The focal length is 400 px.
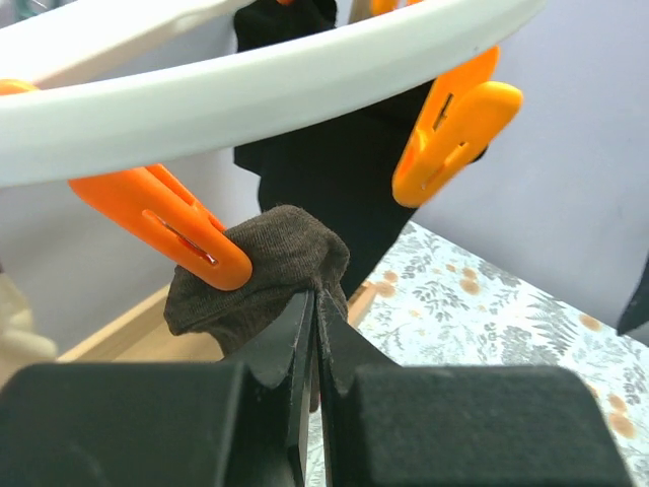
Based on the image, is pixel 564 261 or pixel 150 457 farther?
pixel 564 261

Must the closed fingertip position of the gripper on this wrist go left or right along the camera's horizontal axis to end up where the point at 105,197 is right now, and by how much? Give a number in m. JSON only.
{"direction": "left", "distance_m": 0.050}

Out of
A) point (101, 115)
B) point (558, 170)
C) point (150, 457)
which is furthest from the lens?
point (558, 170)

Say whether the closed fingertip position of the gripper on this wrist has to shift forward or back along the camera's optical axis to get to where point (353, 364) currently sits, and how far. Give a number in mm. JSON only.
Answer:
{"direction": "back", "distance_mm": 72}

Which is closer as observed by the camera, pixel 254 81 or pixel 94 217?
pixel 254 81

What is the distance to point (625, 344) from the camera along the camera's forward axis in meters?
0.729

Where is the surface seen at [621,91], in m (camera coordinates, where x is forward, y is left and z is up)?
(0.626, -0.486, 0.248)

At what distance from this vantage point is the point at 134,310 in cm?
51.1

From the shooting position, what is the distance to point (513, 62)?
0.690 m

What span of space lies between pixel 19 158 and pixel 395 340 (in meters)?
0.607

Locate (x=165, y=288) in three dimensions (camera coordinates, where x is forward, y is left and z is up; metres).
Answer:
(0.549, 0.209, -0.057)

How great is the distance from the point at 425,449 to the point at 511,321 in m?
0.776

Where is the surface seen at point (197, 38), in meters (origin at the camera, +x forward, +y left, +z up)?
(0.468, 0.142, 0.248)

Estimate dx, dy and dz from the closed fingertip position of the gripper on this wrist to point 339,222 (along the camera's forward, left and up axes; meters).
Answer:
(0.244, -0.024, 0.042)

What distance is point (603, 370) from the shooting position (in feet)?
2.183

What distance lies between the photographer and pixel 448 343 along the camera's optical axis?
643mm

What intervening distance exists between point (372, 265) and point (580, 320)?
58.5 cm

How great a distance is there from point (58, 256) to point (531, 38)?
773 millimetres

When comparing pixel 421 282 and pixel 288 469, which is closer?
pixel 288 469

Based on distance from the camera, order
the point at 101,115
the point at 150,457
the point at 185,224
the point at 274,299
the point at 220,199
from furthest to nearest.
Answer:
the point at 220,199, the point at 274,299, the point at 185,224, the point at 101,115, the point at 150,457

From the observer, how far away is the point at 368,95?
82 mm

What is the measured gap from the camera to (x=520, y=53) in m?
0.678

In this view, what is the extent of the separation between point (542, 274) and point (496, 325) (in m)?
0.211

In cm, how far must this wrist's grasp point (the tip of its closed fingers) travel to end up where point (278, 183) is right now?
32.6

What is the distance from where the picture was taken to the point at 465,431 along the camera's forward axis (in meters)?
0.030

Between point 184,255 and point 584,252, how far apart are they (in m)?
0.848

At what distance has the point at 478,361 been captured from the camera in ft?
2.057
